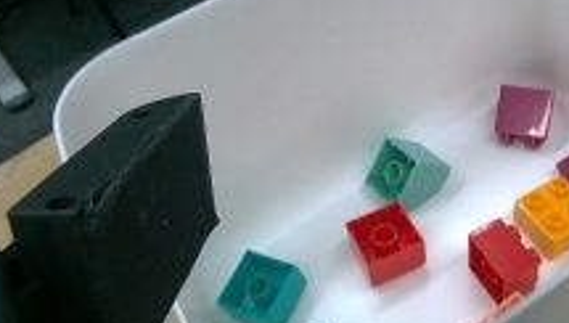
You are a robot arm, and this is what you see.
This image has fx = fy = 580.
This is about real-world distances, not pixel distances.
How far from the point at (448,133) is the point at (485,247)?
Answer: 10.7 cm
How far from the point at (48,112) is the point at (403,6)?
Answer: 157.5 cm
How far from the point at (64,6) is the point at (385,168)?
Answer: 199.6 cm
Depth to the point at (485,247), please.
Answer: 26.5 cm
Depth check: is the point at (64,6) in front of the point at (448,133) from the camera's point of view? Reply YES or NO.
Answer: NO
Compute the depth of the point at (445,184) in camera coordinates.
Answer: 33.2 cm
